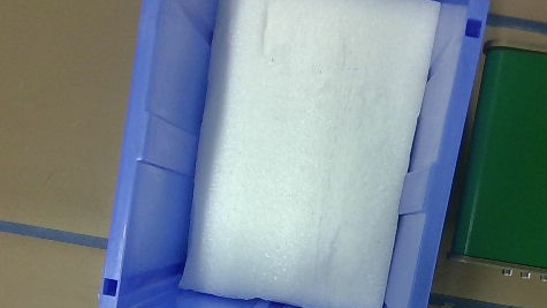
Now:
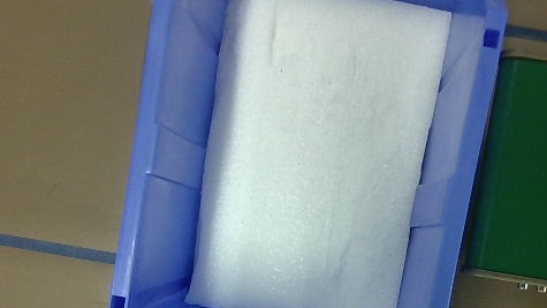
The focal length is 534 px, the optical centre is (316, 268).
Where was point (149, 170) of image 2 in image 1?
[140, 156]
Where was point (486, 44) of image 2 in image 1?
[468, 34]
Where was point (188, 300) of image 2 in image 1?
[181, 285]
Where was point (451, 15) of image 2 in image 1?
[440, 5]
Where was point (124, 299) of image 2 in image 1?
[117, 282]
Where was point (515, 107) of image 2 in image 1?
[500, 97]
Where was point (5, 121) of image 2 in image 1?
[3, 109]
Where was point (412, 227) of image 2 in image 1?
[401, 215]
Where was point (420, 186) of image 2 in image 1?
[408, 174]
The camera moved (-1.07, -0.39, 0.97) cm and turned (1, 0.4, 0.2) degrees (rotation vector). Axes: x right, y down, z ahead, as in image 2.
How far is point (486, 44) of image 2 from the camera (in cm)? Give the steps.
In image 1: (468, 34)
Lens distortion: small
Without the rotation = (468, 34) rotated by (-1, -0.4, -0.2) degrees = (462, 45)
Disparity in x = 462 − 486 = -24 px
Pixels from centre = 462 − 316 = 146 px
Depth = (focal length × move right − pixels from centre × move ahead) / disparity = (534 × (-1.07) − 146 × 0.97) / (-24) = (-571.38 − 141.62) / (-24) = -713 / (-24) = 29.7 cm
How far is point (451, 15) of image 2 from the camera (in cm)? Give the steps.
In image 1: (440, 5)
Lens distortion: small
Without the rotation = (440, 5) rotated by (-1, -0.4, -0.2) degrees = (434, 16)
Disparity in x = 434 − 451 = -17 px
Pixels from centre = 434 − 316 = 118 px
Depth = (focal length × move right − pixels from centre × move ahead) / disparity = (534 × (-1.07) − 118 × 0.97) / (-17) = (-571.38 − 114.46) / (-17) = -685.84 / (-17) = 40.3 cm
